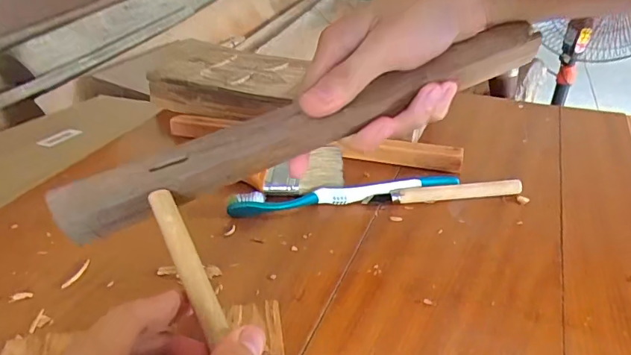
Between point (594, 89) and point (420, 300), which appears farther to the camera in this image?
point (594, 89)

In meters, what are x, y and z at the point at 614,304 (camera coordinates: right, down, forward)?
(0.184, 0.078, 0.281)

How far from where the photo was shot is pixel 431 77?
0.28 m

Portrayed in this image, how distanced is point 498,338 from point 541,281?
0.06 m

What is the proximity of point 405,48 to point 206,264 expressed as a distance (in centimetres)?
19.0

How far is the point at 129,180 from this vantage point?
0.794 ft

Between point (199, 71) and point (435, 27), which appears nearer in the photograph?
point (435, 27)

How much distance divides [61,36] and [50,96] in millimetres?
161

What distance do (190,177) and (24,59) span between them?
883 millimetres

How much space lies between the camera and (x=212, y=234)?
0.34 m

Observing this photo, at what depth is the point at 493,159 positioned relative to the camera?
1.372ft

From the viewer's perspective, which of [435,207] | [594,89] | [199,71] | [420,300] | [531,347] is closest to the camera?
[531,347]

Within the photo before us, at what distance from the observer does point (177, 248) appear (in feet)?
0.71

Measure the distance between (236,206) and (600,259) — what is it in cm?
26.4

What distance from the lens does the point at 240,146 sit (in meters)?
0.25

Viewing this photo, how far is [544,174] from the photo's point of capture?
401 millimetres

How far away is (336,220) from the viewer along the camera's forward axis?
36.0 centimetres

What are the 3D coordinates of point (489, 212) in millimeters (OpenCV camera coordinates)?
(136, 27, 358)

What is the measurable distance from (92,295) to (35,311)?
0.03 meters

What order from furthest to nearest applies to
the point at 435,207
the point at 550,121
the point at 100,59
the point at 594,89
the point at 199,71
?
the point at 594,89
the point at 100,59
the point at 199,71
the point at 550,121
the point at 435,207

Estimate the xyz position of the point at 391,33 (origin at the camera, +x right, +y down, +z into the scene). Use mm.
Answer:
(44, -82, 262)

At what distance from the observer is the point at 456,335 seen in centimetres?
26.5

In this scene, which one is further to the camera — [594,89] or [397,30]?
[594,89]
